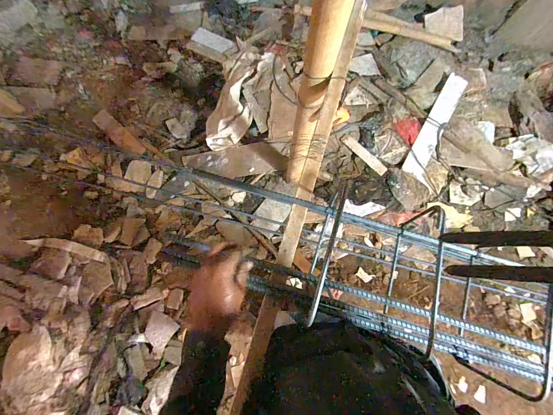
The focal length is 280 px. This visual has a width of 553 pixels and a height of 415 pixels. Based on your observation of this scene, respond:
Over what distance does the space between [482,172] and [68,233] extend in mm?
2123

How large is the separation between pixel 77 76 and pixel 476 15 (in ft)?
7.413

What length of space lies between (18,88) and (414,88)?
2.125 meters

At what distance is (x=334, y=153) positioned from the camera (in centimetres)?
138.8

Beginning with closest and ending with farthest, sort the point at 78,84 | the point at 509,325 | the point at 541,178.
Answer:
the point at 509,325 → the point at 541,178 → the point at 78,84

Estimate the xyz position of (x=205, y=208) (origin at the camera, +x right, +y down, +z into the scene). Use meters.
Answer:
(-0.378, 0.005, 1.463)

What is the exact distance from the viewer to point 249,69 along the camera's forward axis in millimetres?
1362

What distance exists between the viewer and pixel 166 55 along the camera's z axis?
1.645 meters

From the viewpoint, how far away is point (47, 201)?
55.36 inches

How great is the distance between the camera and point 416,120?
1390 millimetres

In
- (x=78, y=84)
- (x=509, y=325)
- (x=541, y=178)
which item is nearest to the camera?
(x=509, y=325)

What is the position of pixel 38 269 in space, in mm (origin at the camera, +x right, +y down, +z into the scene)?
(-1150, 301, 1330)

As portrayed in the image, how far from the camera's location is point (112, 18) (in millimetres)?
1670

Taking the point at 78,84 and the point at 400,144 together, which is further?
the point at 78,84

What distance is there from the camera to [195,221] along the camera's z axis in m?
1.463

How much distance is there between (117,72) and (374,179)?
5.163 ft

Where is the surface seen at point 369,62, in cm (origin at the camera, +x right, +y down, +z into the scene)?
(49.6, -77.4, 147.5)

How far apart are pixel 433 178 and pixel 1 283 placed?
6.910 feet

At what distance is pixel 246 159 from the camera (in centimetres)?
144.3

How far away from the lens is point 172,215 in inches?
57.74

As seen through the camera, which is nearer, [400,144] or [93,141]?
[400,144]

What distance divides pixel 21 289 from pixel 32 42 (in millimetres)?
1379
